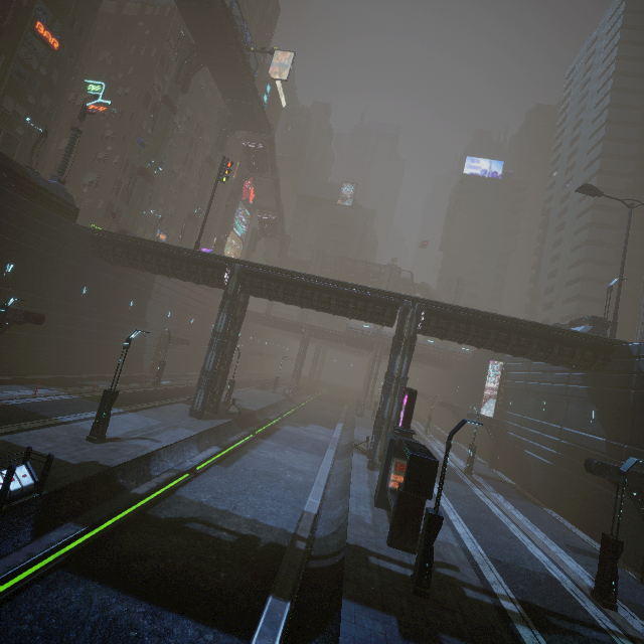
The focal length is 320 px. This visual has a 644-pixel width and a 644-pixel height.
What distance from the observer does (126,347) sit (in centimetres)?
1602

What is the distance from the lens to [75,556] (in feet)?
31.8

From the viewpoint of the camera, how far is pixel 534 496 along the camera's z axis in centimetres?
2581

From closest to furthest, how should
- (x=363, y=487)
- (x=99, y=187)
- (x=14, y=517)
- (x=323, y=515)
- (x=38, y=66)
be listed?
(x=14, y=517) → (x=323, y=515) → (x=363, y=487) → (x=38, y=66) → (x=99, y=187)

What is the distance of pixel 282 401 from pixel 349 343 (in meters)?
19.5

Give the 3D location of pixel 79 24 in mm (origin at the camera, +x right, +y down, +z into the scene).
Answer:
(-24449, -30041, 32531)

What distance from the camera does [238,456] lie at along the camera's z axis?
21.4 m

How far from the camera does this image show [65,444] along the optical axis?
14.4 m

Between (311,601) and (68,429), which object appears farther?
(68,429)

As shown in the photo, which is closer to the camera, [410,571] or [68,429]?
[410,571]

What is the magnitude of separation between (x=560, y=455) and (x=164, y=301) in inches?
1585

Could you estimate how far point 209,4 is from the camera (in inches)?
1277

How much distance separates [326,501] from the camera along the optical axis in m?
17.7

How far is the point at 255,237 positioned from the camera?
227 ft

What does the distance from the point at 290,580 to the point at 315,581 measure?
1532 mm

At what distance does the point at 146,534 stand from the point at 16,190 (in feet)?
75.7

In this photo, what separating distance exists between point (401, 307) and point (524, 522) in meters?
15.8

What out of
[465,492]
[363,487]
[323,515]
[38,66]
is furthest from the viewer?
[38,66]

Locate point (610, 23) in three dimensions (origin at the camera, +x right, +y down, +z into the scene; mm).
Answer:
(52236, -54059, 58344)

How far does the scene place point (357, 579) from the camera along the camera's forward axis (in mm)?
10203

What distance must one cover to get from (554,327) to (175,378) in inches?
1487

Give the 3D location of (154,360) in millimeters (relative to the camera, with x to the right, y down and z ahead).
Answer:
(-19626, 4538, 37719)
